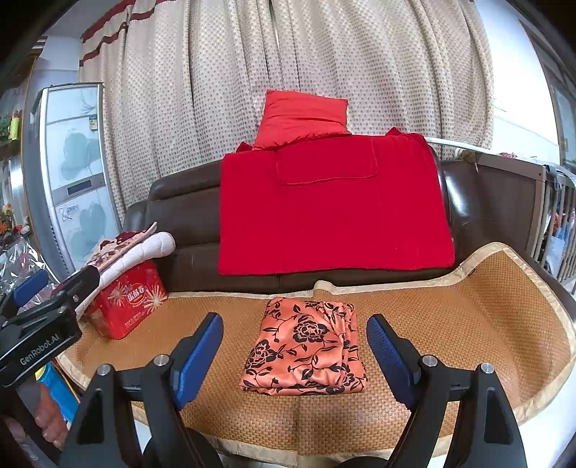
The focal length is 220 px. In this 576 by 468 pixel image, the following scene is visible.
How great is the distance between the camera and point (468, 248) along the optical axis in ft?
2.08

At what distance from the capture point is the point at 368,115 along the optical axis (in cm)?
91.4

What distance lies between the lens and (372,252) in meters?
0.71

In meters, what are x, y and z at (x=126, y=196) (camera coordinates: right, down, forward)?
(-1.088, -0.360, 1.140)

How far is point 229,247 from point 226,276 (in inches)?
4.25

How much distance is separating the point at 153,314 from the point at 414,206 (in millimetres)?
1031

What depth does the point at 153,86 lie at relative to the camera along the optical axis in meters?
0.82

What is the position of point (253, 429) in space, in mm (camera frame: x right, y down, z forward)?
(-66, 327, 300)

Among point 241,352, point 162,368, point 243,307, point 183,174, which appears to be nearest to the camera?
point 162,368

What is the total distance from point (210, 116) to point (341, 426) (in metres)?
1.28

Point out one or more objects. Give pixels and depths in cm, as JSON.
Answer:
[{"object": "woven straw sofa mat", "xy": [468, 317], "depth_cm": 42.9}]

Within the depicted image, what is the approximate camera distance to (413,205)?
69.5cm

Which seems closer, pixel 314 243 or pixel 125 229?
pixel 314 243

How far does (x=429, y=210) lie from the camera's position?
681mm

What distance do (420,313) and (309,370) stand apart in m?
0.36

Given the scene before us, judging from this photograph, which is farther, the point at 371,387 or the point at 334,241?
the point at 334,241

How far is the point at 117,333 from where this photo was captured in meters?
0.52

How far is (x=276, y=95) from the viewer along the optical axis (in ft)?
2.90
